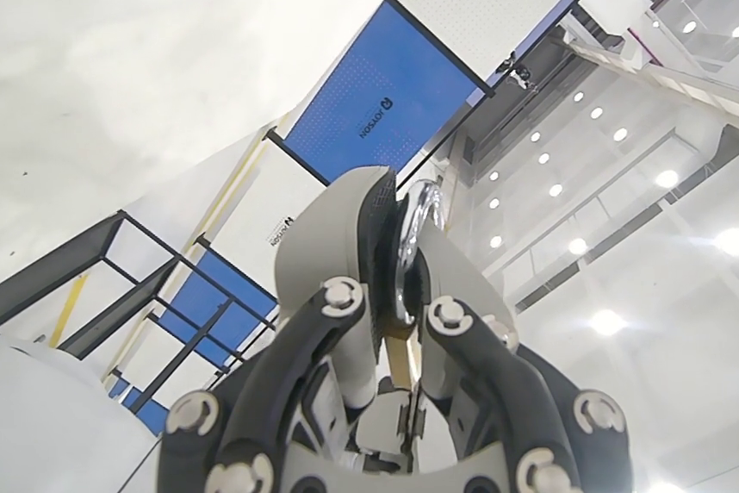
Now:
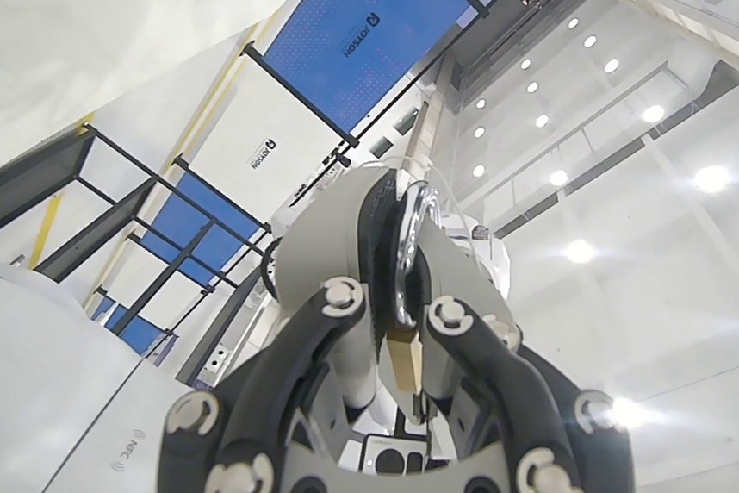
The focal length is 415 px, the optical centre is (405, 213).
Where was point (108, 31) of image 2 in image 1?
[150, 135]
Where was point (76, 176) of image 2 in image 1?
[102, 256]
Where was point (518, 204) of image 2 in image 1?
[538, 274]
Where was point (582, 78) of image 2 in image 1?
[592, 148]
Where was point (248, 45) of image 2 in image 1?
[270, 130]
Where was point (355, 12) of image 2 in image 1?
[369, 97]
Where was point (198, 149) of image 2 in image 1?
[220, 228]
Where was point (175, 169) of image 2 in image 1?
[197, 248]
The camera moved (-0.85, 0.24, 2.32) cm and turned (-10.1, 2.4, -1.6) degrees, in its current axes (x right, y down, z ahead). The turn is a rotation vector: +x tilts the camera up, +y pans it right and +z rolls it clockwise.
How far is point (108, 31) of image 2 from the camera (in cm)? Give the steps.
Match in image 1: (150, 135)
Lens distortion: too large to triangulate
Estimated depth ≈ 26.0 cm
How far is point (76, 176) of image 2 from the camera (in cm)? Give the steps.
Match in image 1: (102, 256)
Lens distortion: too large to triangulate
Estimated depth ≈ 221.1 cm
